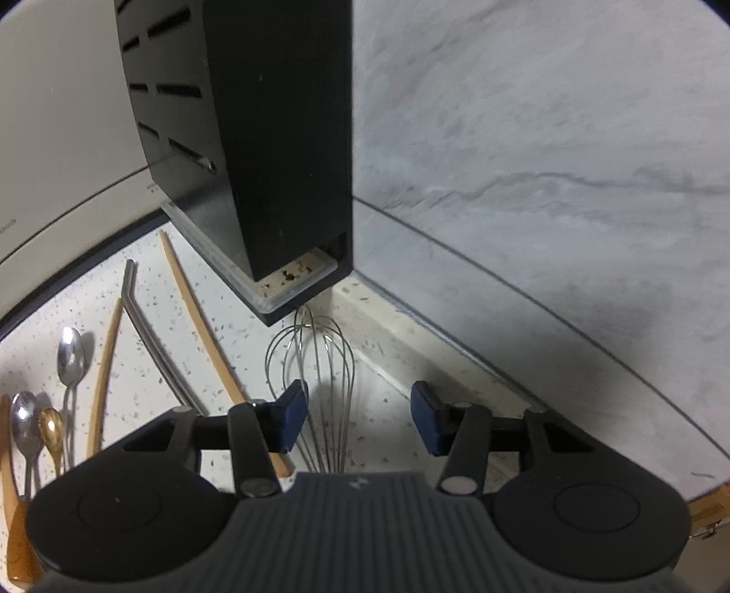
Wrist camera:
1. What's the camera depth reading for the knife block located at (256, 137) (cm)? Digits only.
10.1
2. What's the camera depth reading for the whisk located at (320, 365) (cm)? Digits only.
19.6
3. What's the camera depth reading for the point at (451, 103) (cm)? Digits only.
9.1
4. What's the camera depth reading for the point at (234, 166) (cm)? Digits only.
10.2
5. What's the camera depth reading for the chopsticks located at (201, 319) (cm)? Digits only.
21.5
6. What's the camera depth reading for the point at (470, 396) (cm)? Digits only.
14.3
7. Compute the depth of the point at (263, 214) in camera coordinates. (in cm) Digits only.
12.3
8. What's the distance from my viewpoint to the point at (135, 359) (cm)? Digits only.
19.4
